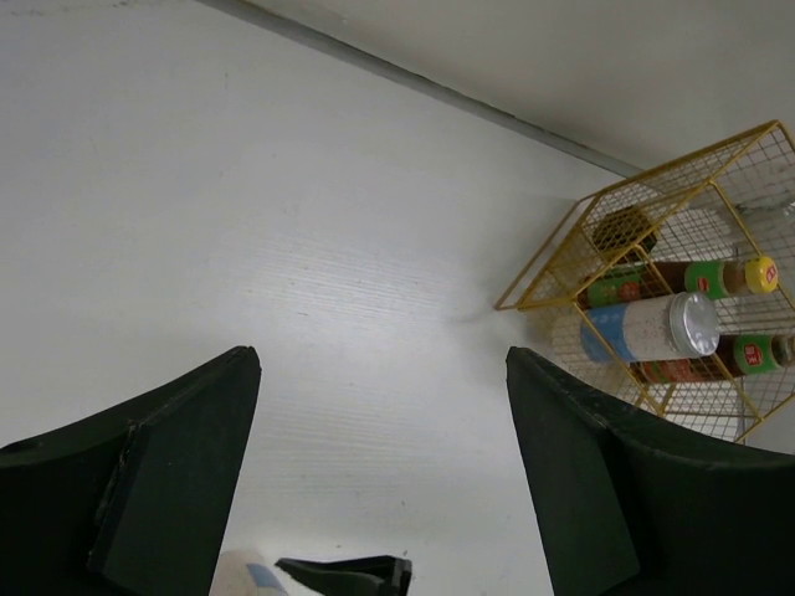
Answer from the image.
If the gripper were to line up with the silver lid, would it shift left or right?
right

How far ahead of the fingertips, in the direction they point, is the silver lid (cm)?
17.3 centimeters

If the hand keeps moving straight where it points, how far until the fingertips are level with the sauce bottle @ (716, 278) (cm)?
21.1 centimeters

does the gripper need to shift right to line up with the yellow cap
yes

How much farther forward along the gripper's axis is the yellow cap than the fingertips (cm)?
19.8 centimeters

